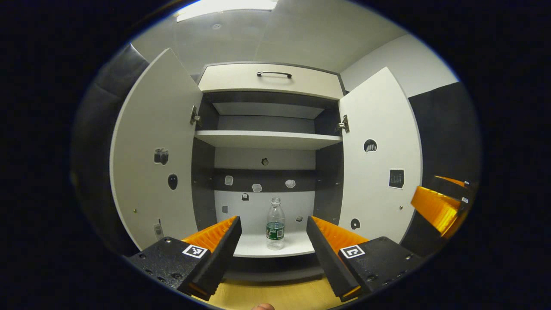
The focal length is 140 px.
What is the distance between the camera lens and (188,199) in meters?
0.30

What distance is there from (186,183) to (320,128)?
0.56 meters

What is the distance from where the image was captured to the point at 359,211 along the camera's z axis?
278mm

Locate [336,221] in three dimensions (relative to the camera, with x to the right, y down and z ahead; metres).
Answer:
(0.206, 0.241, 0.383)

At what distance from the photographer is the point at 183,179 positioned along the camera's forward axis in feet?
0.95

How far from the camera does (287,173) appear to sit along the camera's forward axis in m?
0.62

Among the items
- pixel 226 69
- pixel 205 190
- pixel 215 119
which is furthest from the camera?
pixel 215 119

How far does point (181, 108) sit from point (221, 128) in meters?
0.37

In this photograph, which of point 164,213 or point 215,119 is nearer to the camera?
point 164,213

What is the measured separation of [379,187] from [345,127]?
9.06 inches

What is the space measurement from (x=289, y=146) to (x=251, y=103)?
24.7 centimetres

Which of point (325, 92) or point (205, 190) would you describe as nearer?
point (325, 92)

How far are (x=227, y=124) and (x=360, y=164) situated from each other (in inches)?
23.41

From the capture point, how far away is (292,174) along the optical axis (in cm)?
62.6

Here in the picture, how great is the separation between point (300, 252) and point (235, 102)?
653 mm

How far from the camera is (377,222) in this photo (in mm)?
203

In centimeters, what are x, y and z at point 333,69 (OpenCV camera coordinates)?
(75.4, -129.9, 130.8)

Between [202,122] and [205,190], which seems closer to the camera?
[202,122]

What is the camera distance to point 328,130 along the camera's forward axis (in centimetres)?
50.1

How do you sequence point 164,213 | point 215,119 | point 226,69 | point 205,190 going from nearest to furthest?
point 164,213 < point 226,69 < point 205,190 < point 215,119

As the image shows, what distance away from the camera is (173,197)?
23.6cm

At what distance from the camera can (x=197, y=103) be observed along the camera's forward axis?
341 millimetres

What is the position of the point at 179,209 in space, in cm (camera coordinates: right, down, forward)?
(-23.0, 14.2, 25.2)
